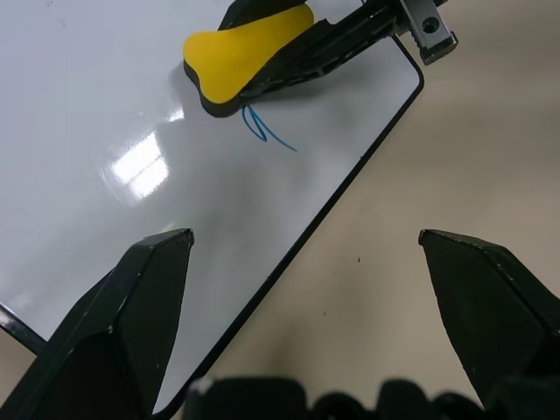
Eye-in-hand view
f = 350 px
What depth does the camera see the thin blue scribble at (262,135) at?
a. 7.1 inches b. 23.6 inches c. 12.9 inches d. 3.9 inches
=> a. 7.1 inches
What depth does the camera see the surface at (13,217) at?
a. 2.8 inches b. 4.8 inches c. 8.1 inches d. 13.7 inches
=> b. 4.8 inches
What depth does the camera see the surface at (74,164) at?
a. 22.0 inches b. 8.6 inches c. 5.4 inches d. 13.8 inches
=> c. 5.4 inches
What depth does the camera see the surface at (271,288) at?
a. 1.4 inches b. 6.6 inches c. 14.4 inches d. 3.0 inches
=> b. 6.6 inches
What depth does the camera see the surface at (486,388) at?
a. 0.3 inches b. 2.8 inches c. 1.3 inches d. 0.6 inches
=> b. 2.8 inches
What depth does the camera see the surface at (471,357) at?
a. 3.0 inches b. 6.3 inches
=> a. 3.0 inches
